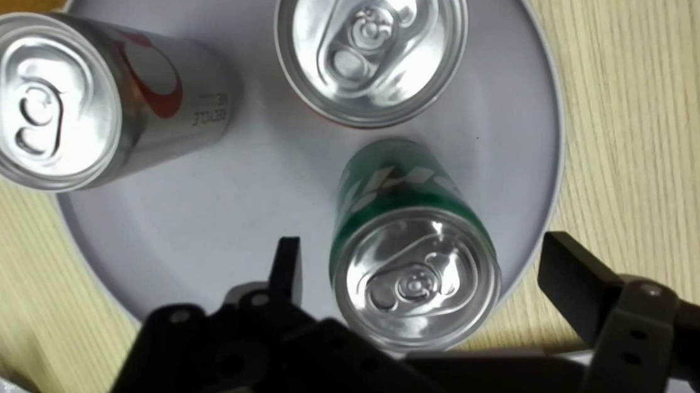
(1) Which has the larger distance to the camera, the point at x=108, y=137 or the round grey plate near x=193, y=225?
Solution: the round grey plate near x=193, y=225
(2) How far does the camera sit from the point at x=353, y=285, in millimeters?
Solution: about 151 mm
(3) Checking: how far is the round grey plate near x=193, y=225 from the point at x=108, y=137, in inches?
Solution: about 4.8 in
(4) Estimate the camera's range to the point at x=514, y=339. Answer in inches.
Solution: about 10.7 in
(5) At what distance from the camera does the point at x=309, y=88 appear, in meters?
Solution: about 0.136 m
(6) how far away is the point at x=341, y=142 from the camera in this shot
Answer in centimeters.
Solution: about 24.2 cm
